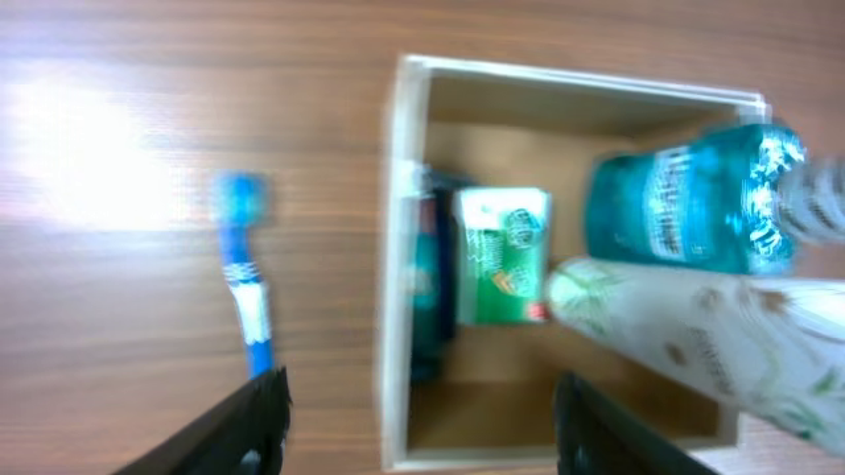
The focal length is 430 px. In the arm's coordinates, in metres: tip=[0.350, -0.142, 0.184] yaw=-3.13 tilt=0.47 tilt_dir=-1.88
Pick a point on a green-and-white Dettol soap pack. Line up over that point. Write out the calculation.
Green-and-white Dettol soap pack: at (499, 213)
Spot straight below the gripper: (385, 306)
Gap right in the image ≈ 0.079 m
Gap up in the image ≈ 0.048 m
Image right, in the arm's axes = (cos(yaw), sin(yaw)) = (cos(-3.13), sin(-3.13)) = (-1.000, -0.012)
Image up, in the arm's axes = (-sin(yaw), cos(yaw)) = (0.012, -1.000)
Move = gap right · image right + gap up · image up = 0.079 · (-1.000, -0.012) + 0.048 · (0.012, -1.000) = (-0.078, -0.049) m
Target = tip + move = (0.350, -0.142) + (-0.078, -0.049) = (0.272, -0.191) m
Distance to move = √((-0.078)² + (-0.049)²) = 0.092 m
Lined up already (within 0.02 m)? 0.092 ≥ 0.02, so no
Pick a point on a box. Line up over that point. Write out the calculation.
Box: at (508, 124)
Spot straight below the gripper: (385, 306)
Gap right in the image ≈ 0.089 m
Gap up in the image ≈ 0.110 m
Image right, in the arm's axes = (cos(yaw), sin(yaw)) = (cos(-3.13), sin(-3.13)) = (-1.000, -0.012)
Image up, in the arm's axes = (-sin(yaw), cos(yaw)) = (0.012, -1.000)
Move = gap right · image right + gap up · image up = 0.089 · (-1.000, -0.012) + 0.110 · (0.012, -1.000) = (-0.088, -0.111) m
Target = tip + move = (0.350, -0.142) + (-0.088, -0.111) = (0.262, -0.253) m
Distance to move = √((-0.088)² + (-0.111)²) = 0.142 m
Lined up already (within 0.02 m)? 0.142 ≥ 0.02, so no
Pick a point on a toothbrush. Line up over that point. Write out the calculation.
Toothbrush: at (239, 203)
Spot straight below the gripper: (385, 306)
Gap right in the image ≈ -0.087 m
Gap up in the image ≈ 0.053 m
Image right, in the arm's axes = (cos(yaw), sin(yaw)) = (cos(-3.13), sin(-3.13)) = (-1.000, -0.012)
Image up, in the arm's axes = (-sin(yaw), cos(yaw)) = (0.012, -1.000)
Move = gap right · image right + gap up · image up = -0.087 · (-1.000, -0.012) + 0.053 · (0.012, -1.000) = (0.088, -0.052) m
Target = tip + move = (0.350, -0.142) + (0.088, -0.052) = (0.438, -0.194) m
Distance to move = √(0.088² + (-0.052)²) = 0.102 m
Lined up already (within 0.02 m)? 0.102 ≥ 0.02, so no
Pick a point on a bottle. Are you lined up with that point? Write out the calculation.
Bottle: at (710, 205)
Spot straight below the gripper: (385, 306)
Gap right in the image ≈ 0.150 m
Gap up in the image ≈ 0.049 m
Image right, in the arm's axes = (cos(yaw), sin(yaw)) = (cos(-3.13), sin(-3.13)) = (-1.000, -0.012)
Image up, in the arm's axes = (-sin(yaw), cos(yaw)) = (0.012, -1.000)
Move = gap right · image right + gap up · image up = 0.150 · (-1.000, -0.012) + 0.049 · (0.012, -1.000) = (-0.149, -0.051) m
Target = tip + move = (0.350, -0.142) + (-0.149, -0.051) = (0.201, -0.193) m
Distance to move = √((-0.149)² + (-0.051)²) = 0.157 m
Lined up (within 0.02 m)? 0.157 ≥ 0.02, so no
